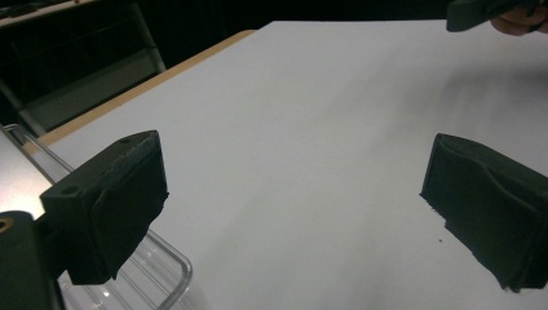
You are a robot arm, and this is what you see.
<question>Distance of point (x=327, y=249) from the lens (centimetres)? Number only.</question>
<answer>18.1</answer>
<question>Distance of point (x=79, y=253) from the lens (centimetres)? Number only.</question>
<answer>6.3</answer>
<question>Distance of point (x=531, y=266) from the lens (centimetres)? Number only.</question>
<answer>6.1</answer>
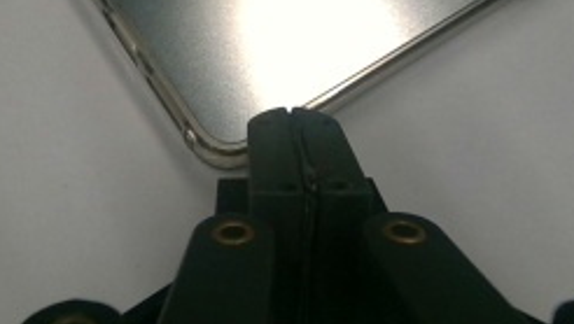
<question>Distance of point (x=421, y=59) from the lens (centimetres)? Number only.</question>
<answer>13.0</answer>
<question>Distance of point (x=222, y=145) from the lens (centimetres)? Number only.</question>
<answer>11.2</answer>
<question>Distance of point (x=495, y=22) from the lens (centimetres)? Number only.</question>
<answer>13.8</answer>
